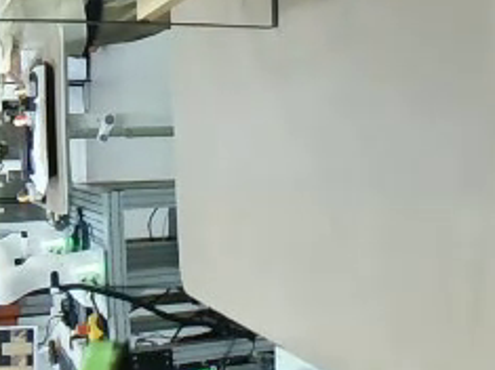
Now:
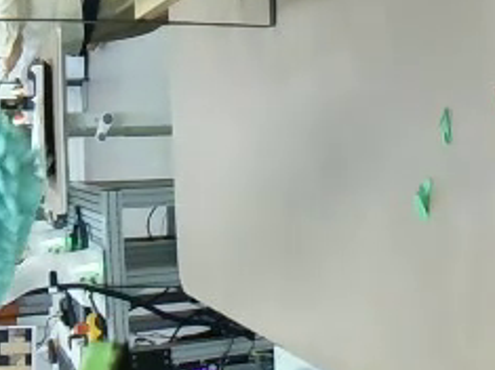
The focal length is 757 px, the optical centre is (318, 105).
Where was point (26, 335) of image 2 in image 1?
[27, 335]
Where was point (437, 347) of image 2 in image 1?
[437, 349]
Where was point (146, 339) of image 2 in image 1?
[147, 340]
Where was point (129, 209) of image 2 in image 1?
[131, 209]
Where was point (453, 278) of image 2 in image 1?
[454, 280]
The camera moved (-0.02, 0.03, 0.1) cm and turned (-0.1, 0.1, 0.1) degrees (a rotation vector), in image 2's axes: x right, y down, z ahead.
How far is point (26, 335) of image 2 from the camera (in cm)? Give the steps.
Same point in image 1: (27, 335)
Lens distortion: too large to triangulate
Depth ≈ 306.2 cm
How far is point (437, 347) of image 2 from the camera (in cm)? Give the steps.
Same point in image 1: (437, 349)
Lens distortion: too large to triangulate
Depth ≈ 59.2 cm
